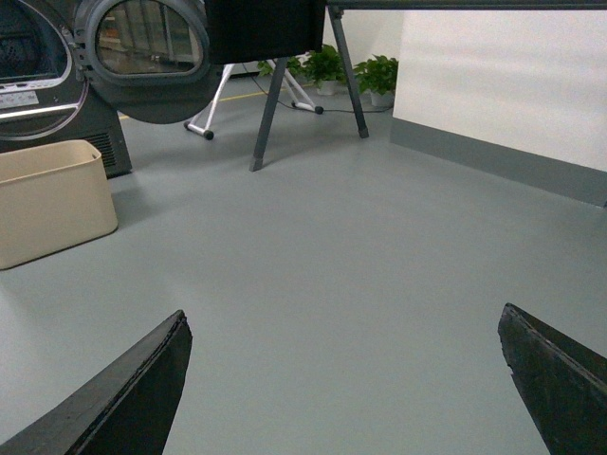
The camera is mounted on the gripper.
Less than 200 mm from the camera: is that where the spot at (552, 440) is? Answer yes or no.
Yes

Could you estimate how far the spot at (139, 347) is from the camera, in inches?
It's 3.3 in away.

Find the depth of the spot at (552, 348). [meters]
0.080 m or so.

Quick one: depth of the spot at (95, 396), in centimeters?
It's 6.9 cm away.

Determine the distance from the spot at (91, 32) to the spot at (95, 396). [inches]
That's roughly 57.1 in.

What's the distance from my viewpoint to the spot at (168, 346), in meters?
Estimated at 0.086 m.

